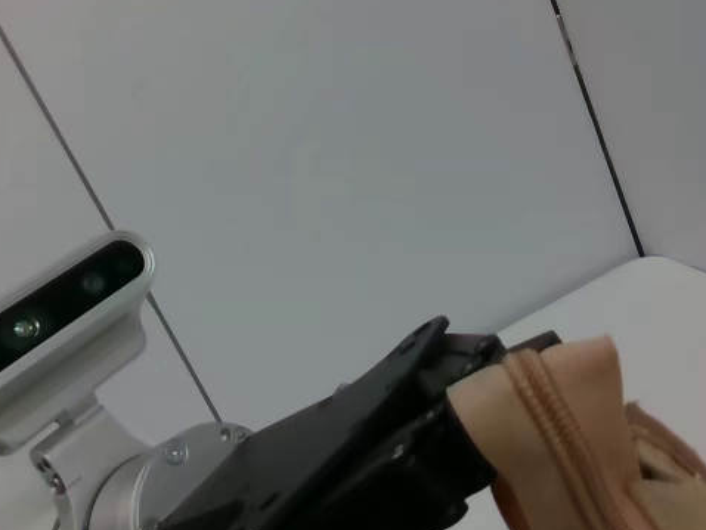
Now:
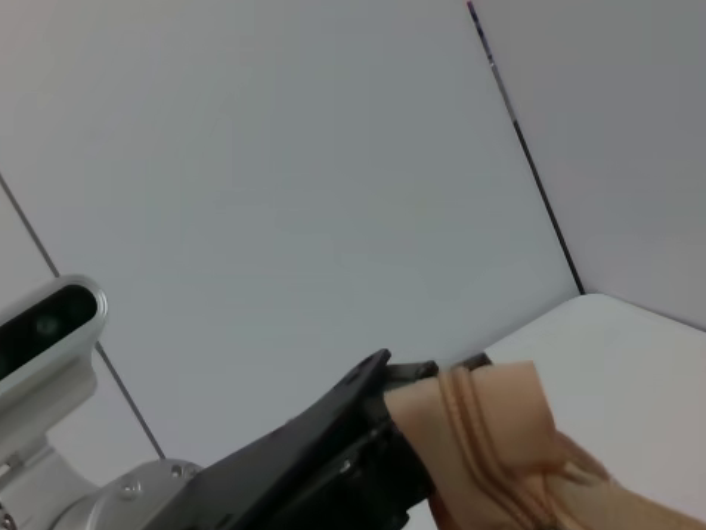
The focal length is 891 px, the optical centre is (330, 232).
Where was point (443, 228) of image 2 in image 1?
[499, 186]
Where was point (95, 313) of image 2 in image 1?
[142, 270]
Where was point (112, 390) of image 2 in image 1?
[162, 345]
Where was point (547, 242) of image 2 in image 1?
[607, 202]
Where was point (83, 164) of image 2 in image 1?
[132, 117]
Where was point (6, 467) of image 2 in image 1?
[55, 425]
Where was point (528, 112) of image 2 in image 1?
[590, 65]
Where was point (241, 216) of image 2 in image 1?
[291, 172]
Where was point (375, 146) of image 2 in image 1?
[430, 101]
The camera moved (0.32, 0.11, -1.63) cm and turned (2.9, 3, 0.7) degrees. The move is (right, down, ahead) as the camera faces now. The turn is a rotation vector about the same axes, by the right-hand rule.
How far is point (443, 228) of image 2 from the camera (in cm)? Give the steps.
In image 1: (499, 186)
Lens distortion: small
With the camera's turn undone = (499, 186) rotated by (-2.9, -3, -0.7) degrees = (451, 230)
Parallax in x = 451 − 443 = 8 px, too small to triangulate
Depth by eye ≈ 80.0 cm
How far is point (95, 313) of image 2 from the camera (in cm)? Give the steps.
In image 1: (142, 270)
Lens distortion: small
With the camera's turn undone = (142, 270) rotated by (-2.9, -3, -0.7) degrees = (93, 319)
Parallax in y = 319 − 313 = 6 px, too small to triangulate
Depth by eye ≈ 34.8 cm
